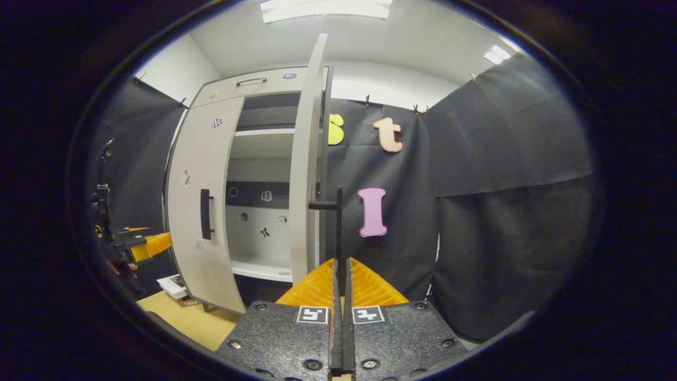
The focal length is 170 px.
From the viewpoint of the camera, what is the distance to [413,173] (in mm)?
661

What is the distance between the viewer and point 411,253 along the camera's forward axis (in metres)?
0.630

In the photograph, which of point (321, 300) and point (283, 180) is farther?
point (283, 180)

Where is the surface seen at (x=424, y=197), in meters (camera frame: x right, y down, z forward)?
(0.356, 0.014, 0.649)

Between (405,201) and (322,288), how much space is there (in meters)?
0.631

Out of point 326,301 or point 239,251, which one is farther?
point 239,251

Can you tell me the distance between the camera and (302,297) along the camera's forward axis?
0.248 ft

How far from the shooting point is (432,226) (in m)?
0.640

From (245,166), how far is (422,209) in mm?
811

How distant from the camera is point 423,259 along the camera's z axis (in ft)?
2.061

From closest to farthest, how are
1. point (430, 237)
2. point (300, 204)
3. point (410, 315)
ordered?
point (410, 315) → point (300, 204) → point (430, 237)

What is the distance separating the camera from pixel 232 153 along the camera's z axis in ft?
1.931

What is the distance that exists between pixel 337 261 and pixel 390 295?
0.057 metres

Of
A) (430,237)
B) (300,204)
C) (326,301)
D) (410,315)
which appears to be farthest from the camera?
(430,237)

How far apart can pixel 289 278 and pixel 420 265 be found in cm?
54.3

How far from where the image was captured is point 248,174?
0.692 m

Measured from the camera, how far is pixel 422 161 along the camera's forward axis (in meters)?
0.664

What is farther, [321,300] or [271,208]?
[271,208]

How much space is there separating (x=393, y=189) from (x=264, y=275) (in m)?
0.571

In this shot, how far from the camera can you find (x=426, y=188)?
0.654m

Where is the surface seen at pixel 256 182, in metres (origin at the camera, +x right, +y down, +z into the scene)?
(-0.372, -0.063, 0.697)

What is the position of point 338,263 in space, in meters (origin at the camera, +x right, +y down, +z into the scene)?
(-0.001, 0.062, 0.123)

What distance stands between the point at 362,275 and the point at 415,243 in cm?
63.3
